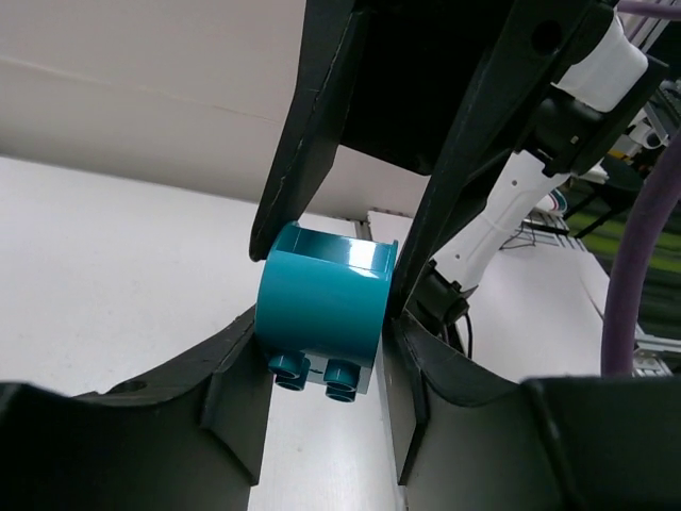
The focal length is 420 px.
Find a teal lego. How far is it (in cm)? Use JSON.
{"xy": [325, 284], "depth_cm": 10.6}
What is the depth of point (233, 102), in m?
0.694
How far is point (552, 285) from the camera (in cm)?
88.2
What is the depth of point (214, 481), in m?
0.080
